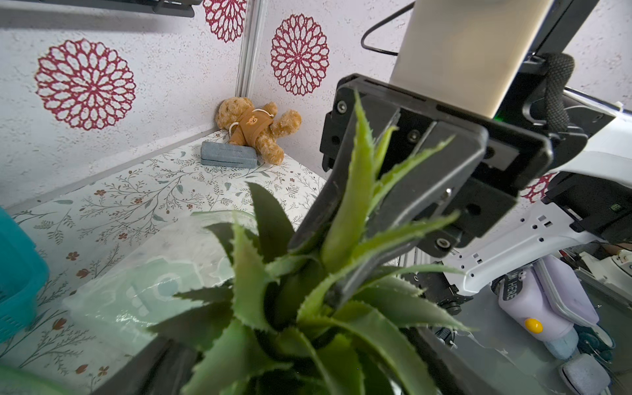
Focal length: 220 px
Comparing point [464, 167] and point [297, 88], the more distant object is point [297, 88].
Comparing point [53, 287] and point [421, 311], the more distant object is point [53, 287].
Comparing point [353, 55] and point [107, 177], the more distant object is point [353, 55].
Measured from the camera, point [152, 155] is 606 millimetres away.
